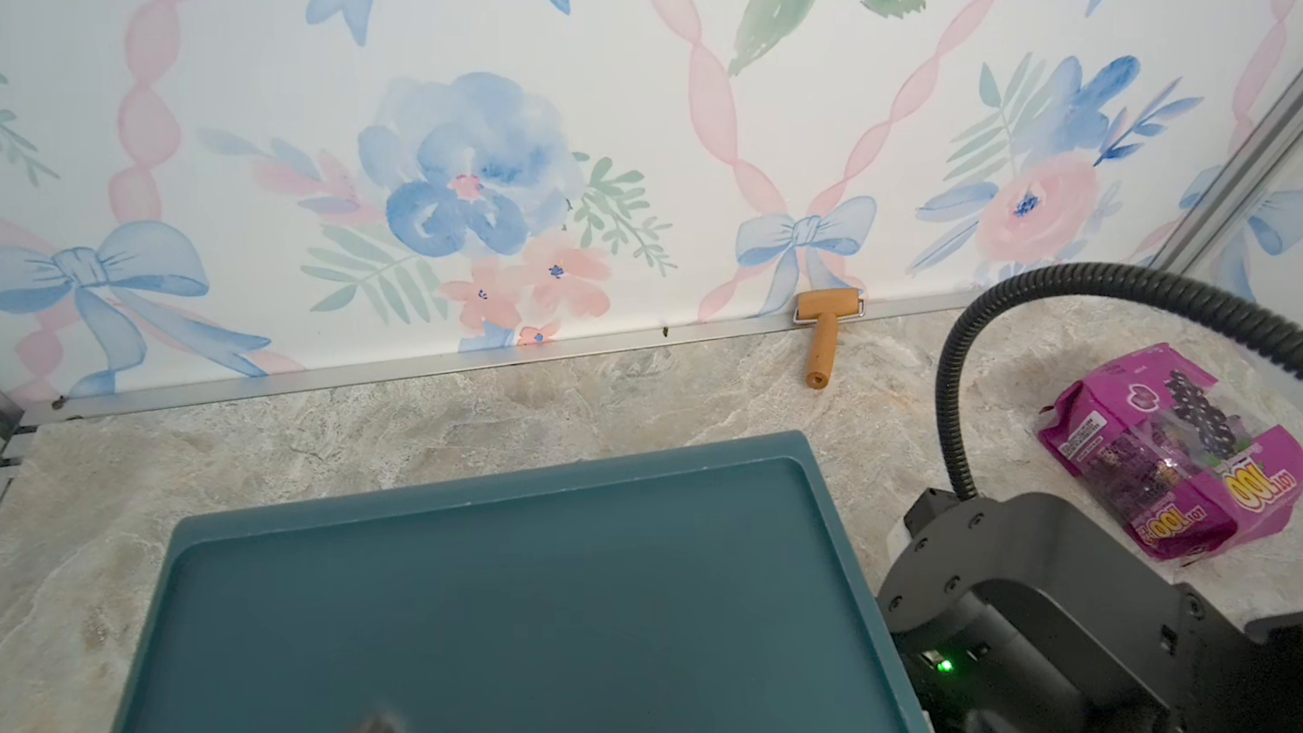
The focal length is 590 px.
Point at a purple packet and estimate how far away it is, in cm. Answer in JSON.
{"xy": [1198, 475], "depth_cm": 43.3}
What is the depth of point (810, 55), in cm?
45.0
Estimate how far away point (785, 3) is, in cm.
42.1
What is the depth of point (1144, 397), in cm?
47.4
